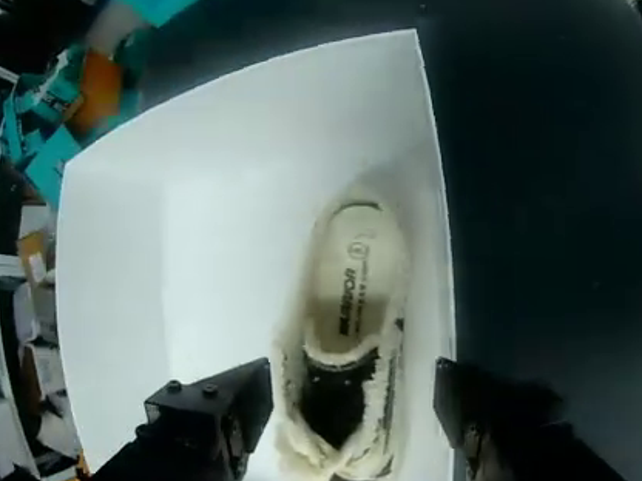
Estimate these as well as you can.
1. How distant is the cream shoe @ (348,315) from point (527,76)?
27.2 centimeters.
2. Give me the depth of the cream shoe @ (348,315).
24.0 centimeters.
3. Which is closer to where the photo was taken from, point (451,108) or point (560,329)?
Point (560,329).
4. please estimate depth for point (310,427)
19.3 centimeters.
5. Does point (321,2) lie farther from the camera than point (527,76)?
Yes.
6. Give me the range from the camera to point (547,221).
21.8 centimeters.
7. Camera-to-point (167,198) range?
34.0 centimeters.
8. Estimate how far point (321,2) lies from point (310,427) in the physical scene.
42.9 centimeters.
